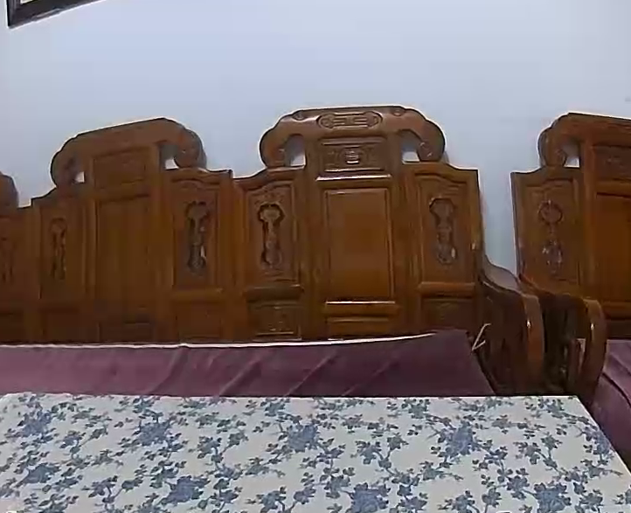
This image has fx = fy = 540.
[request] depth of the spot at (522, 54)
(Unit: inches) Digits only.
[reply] 57.2
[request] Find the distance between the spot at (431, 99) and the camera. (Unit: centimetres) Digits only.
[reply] 150.9
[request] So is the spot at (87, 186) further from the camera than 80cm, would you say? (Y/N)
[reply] Y
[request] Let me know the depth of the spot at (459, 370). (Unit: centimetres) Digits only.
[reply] 122.9
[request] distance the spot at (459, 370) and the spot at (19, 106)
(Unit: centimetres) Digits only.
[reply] 163.9
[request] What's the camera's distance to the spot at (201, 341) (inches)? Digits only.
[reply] 60.7
